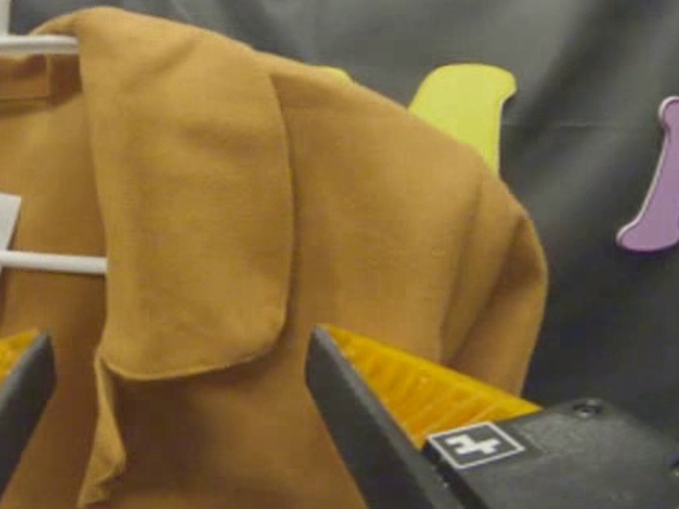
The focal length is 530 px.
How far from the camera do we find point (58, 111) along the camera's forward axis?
0.156 meters

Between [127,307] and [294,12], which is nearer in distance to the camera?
[127,307]

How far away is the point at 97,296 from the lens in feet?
0.541

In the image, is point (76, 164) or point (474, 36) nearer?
point (76, 164)

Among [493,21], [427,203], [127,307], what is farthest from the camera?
[493,21]

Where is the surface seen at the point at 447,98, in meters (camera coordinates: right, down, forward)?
(0.156, -0.227, 0.657)

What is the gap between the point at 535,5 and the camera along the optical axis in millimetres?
607

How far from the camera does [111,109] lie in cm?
12.2

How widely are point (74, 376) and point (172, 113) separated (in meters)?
0.118

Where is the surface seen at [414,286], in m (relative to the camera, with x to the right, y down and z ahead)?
(0.023, 0.011, 0.153)

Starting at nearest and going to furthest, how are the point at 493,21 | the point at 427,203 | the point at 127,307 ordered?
the point at 127,307 → the point at 427,203 → the point at 493,21

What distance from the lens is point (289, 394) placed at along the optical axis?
163mm

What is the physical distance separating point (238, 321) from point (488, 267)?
0.265ft

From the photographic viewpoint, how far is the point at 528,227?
0.167 m

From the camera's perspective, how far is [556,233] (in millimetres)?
680

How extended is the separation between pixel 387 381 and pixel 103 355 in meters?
0.074

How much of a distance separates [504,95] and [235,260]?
61.7 centimetres

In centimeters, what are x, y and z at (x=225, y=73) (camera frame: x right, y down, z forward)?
(-3.1, -5.8, 13.3)

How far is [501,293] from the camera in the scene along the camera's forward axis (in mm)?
173

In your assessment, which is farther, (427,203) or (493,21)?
(493,21)

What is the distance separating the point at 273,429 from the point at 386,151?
109 millimetres

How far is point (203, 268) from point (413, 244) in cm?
6.2

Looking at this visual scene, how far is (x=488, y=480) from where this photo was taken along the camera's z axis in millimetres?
77
